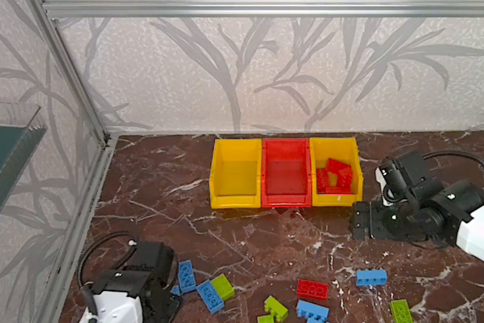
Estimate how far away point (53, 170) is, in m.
1.047
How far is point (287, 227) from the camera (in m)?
1.041
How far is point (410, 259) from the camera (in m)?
0.985
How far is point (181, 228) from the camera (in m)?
1.043
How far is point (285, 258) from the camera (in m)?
0.989
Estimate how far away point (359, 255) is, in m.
0.995
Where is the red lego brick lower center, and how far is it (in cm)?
(318, 291), 92.2 cm
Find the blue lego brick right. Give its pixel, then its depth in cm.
(365, 277), 93.2 cm
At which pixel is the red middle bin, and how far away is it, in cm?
(286, 163), 117.6 cm
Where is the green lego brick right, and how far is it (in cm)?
(405, 322), 87.3 cm
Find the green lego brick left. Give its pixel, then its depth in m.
(220, 284), 0.930 m
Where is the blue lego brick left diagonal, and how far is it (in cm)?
(212, 299), 90.3 cm
